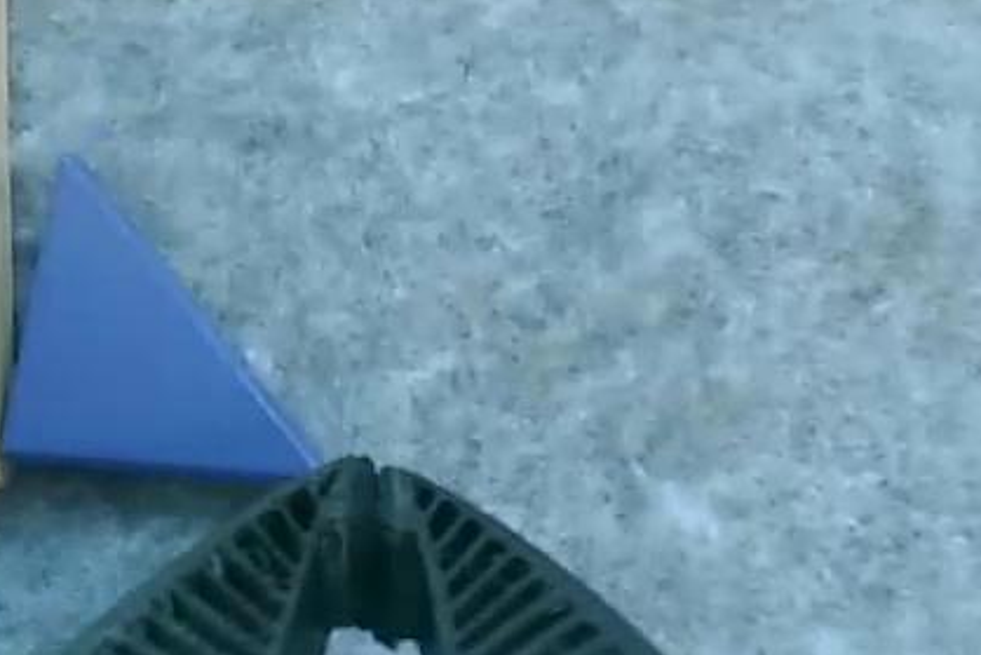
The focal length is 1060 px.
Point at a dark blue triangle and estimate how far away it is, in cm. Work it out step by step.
Location: (125, 346)
Edges: (9, 457), (198, 308)
Apparent size = √((198 − 9)² + (457 − 308)²) = 241 px
Real size ≈ 3.3 cm
Depth = focal length × real size ÷ apparent size = 1060 × 3.3 ÷ 241 = 14.5 cm
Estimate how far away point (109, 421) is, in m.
0.15
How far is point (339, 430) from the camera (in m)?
0.16
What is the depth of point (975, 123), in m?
0.17
